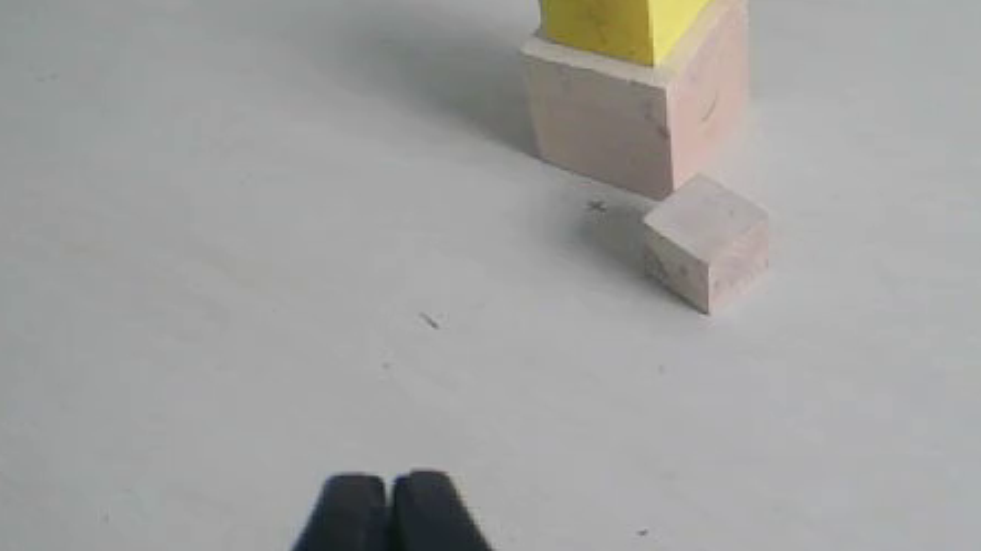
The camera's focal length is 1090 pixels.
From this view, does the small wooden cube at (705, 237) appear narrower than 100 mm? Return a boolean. True
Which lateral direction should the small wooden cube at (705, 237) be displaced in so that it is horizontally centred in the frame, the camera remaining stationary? Left.
